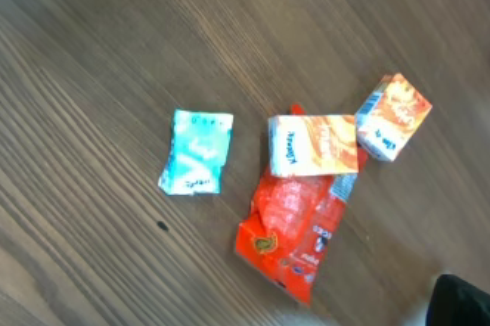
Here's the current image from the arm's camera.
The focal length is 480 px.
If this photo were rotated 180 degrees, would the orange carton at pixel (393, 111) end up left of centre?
yes
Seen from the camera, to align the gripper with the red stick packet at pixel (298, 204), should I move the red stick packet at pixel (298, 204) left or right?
left
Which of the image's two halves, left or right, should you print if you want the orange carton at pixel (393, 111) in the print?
right
